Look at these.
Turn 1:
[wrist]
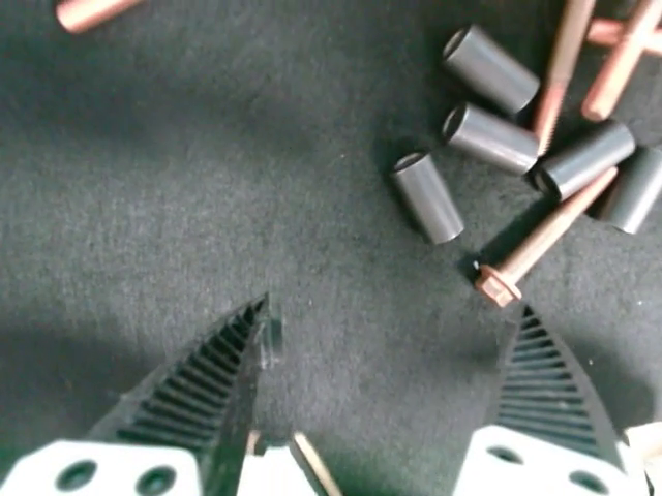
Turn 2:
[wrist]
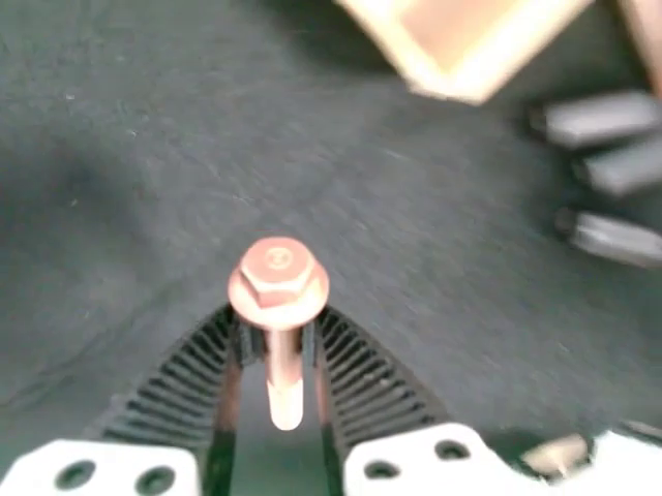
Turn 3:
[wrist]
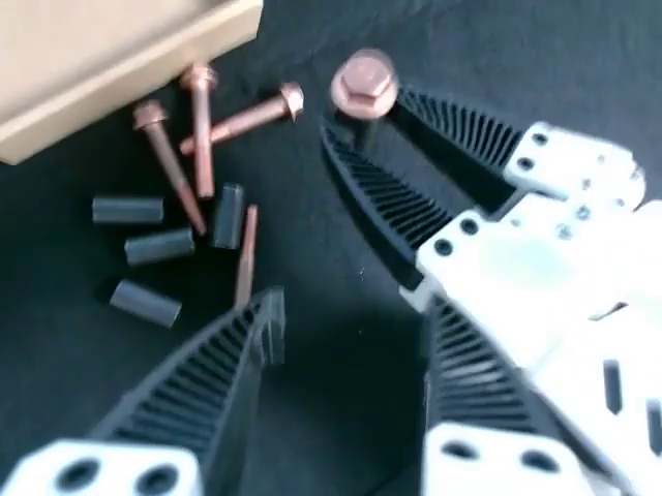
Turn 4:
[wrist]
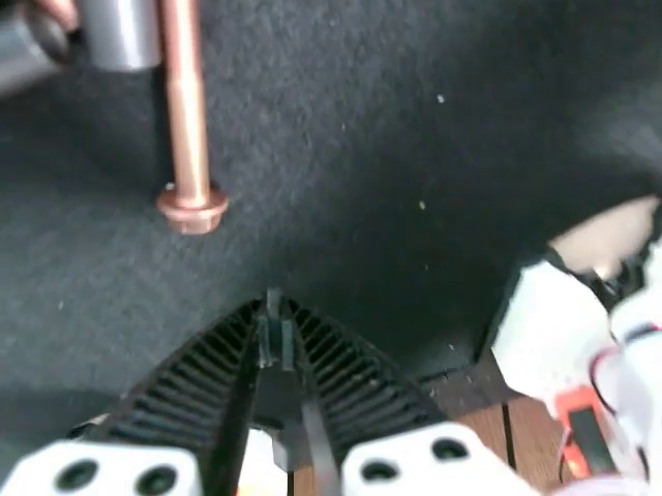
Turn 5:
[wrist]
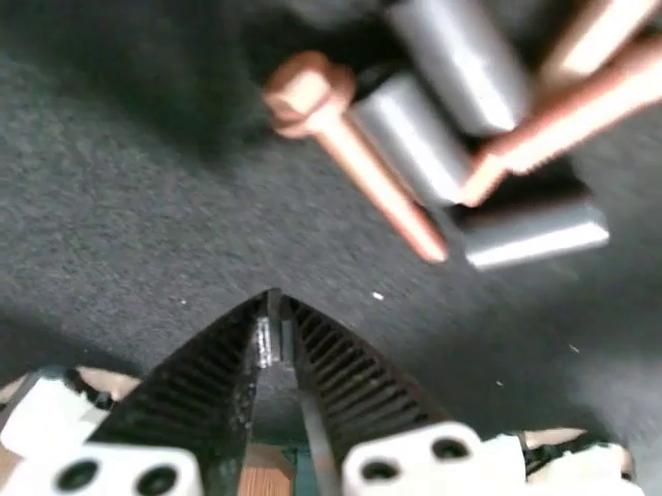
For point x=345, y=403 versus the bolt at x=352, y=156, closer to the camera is point x=345, y=403.
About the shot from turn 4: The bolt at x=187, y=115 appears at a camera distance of 0.14 m.
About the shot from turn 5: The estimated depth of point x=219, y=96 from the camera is 0.14 m.
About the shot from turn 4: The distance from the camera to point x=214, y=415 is 0.09 m.
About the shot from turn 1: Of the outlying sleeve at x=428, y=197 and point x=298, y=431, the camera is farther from point x=298, y=431.
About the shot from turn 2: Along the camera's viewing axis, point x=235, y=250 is 0.20 m out.
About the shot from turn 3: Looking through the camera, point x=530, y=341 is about 0.13 m away.
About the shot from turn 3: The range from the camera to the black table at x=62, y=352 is 0.25 m.
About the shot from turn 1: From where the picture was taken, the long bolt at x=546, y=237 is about 0.19 m away.
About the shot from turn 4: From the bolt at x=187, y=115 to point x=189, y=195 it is 0.03 m.
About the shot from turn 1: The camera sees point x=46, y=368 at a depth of 0.19 m.
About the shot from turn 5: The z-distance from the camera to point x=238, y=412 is 0.10 m.
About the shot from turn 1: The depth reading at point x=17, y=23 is 0.16 m.
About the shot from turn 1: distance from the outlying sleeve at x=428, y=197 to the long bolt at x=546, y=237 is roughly 0.05 m
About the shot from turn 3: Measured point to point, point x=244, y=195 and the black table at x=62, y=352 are 0.13 m apart.
